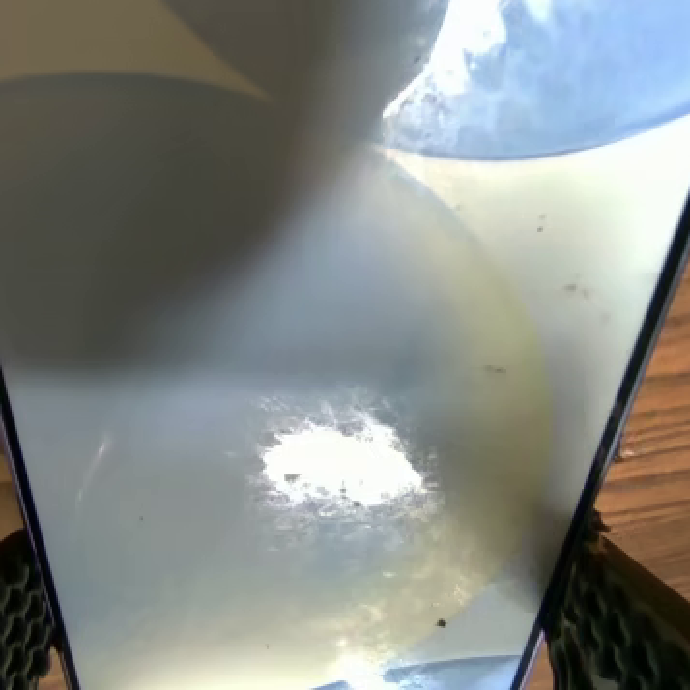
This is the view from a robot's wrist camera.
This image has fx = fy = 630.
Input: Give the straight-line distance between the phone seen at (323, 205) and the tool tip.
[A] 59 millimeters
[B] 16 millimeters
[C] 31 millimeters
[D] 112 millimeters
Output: A
